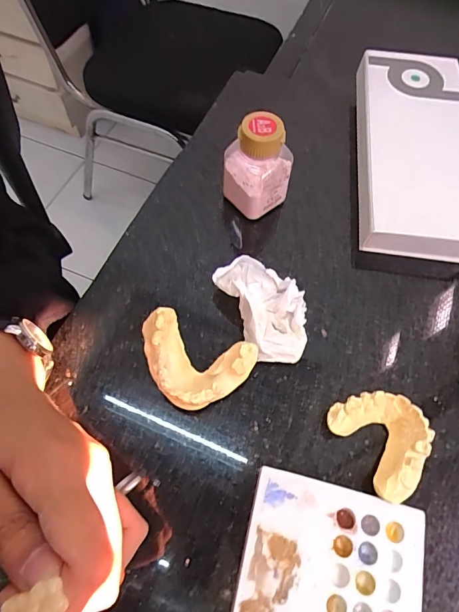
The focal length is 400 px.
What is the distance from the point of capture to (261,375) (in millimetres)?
271

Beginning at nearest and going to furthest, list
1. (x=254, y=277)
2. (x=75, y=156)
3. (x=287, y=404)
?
(x=287, y=404)
(x=254, y=277)
(x=75, y=156)

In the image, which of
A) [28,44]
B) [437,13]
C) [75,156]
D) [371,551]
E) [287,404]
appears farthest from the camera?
[75,156]

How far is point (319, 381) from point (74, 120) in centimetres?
138.4

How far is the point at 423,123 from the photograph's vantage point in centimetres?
40.5

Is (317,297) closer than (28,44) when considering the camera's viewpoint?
Yes

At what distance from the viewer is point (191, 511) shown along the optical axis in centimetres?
23.1

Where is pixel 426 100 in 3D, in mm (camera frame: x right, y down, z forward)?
(181, -189, 372)

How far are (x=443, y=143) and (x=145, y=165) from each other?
1.047 metres

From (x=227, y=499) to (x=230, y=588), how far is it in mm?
43

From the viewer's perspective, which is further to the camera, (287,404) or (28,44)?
(28,44)

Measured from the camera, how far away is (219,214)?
1.082ft

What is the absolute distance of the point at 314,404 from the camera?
0.861 feet

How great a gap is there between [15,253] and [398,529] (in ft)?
1.051

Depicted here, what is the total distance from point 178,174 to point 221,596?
29.6 centimetres

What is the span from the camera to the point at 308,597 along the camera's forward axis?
0.679ft

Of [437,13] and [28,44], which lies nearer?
[437,13]

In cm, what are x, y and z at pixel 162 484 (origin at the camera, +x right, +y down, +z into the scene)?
(-3.9, 10.5, 23.7)

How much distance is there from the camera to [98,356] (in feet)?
0.894

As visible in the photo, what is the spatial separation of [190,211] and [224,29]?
39.08 inches

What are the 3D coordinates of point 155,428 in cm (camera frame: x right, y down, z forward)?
(-4.6, 7.7, 25.2)

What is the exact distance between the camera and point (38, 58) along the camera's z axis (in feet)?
3.902

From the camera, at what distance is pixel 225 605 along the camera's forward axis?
0.213 m
